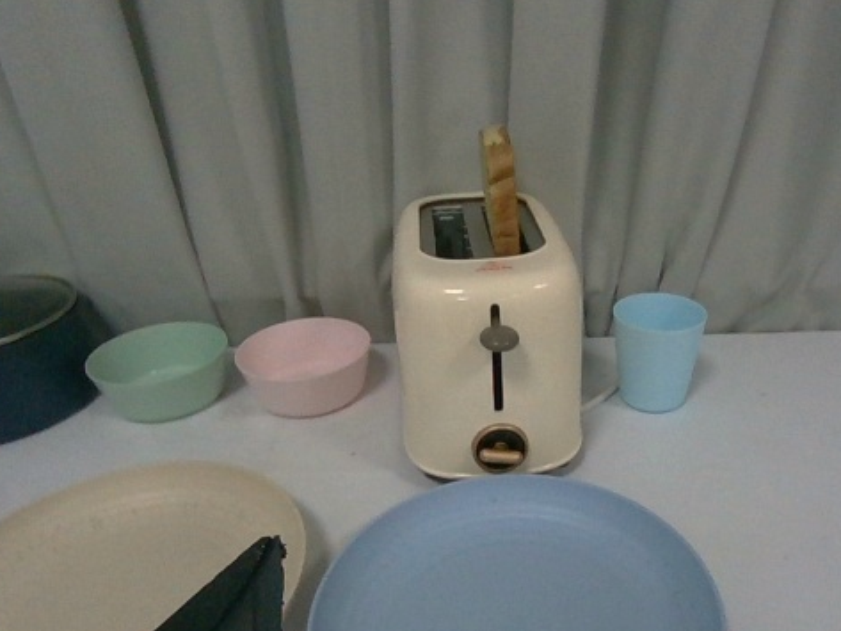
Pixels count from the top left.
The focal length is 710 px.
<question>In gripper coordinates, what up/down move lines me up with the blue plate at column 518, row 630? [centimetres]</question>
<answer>Down: 25.4cm.</answer>
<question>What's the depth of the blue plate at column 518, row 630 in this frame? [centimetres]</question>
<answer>~40.2cm.</answer>
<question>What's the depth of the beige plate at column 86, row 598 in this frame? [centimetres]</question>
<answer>~43.1cm.</answer>
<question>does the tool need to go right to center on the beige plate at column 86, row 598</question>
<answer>No.</answer>
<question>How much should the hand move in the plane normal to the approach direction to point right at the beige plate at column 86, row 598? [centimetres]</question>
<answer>Left: 25.4cm / down: 26.1cm.</answer>
